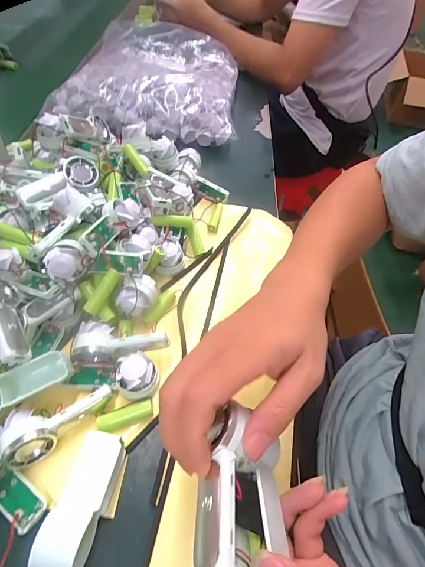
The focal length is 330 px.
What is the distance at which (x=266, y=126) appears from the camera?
640mm

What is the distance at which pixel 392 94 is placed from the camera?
6.394 ft

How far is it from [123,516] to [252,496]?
12.9 centimetres

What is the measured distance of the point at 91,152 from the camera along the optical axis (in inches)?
15.55

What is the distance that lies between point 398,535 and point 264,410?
26.6 cm

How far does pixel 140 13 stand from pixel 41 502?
1037 mm

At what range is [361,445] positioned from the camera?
1.260 feet

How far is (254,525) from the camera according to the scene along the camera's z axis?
197 millimetres

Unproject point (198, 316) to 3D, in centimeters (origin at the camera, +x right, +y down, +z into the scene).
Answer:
(-1.7, 3.8, 37.9)

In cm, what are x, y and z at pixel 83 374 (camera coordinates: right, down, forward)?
(-12.7, 8.9, 32.5)

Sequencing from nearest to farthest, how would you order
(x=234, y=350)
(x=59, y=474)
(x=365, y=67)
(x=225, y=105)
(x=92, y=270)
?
1. (x=234, y=350)
2. (x=59, y=474)
3. (x=92, y=270)
4. (x=225, y=105)
5. (x=365, y=67)

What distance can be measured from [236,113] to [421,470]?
620 millimetres

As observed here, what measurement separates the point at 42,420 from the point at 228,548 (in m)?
0.191

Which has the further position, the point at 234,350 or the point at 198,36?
the point at 198,36

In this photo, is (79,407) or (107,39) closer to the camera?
(79,407)

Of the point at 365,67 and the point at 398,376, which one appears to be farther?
the point at 365,67

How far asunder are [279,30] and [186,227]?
124.8 centimetres

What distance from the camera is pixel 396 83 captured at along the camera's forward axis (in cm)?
191.9

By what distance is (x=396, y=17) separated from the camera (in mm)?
772

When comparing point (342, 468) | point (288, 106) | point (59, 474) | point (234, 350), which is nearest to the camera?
point (234, 350)

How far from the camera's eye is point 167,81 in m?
0.554

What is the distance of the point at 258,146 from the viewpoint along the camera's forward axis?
24.27 inches

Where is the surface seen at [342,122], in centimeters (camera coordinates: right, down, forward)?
(34.6, -42.8, 87.6)
